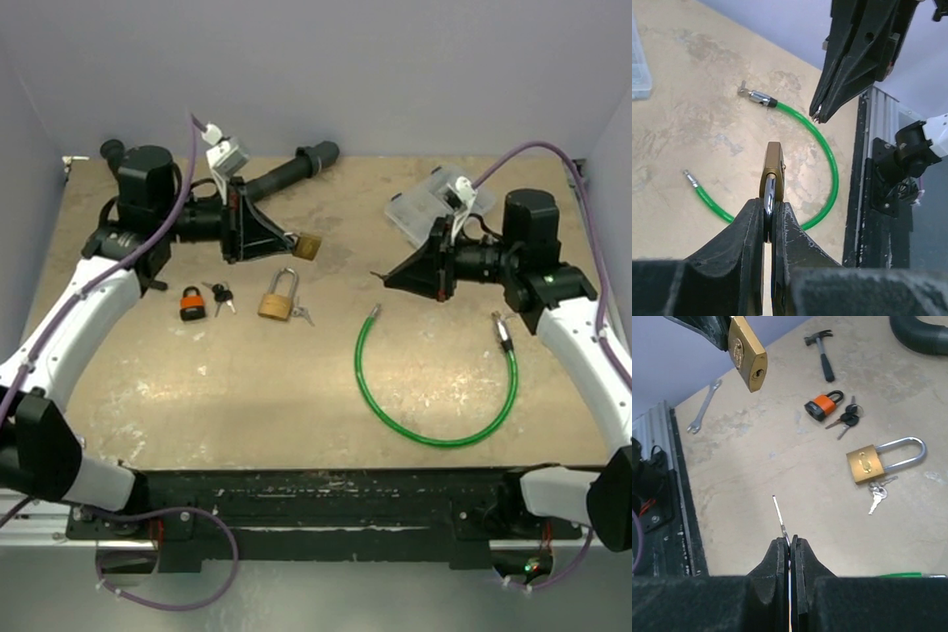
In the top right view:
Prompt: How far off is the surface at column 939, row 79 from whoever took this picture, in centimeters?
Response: 76.5 cm

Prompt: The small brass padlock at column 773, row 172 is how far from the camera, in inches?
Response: 5.6 in

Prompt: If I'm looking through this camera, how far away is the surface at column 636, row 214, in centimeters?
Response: 39.3 cm

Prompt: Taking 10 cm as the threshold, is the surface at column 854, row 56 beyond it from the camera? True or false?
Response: True

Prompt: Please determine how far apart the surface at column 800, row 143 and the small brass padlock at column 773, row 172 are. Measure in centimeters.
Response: 45.6 cm

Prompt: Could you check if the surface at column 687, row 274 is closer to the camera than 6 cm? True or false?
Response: True

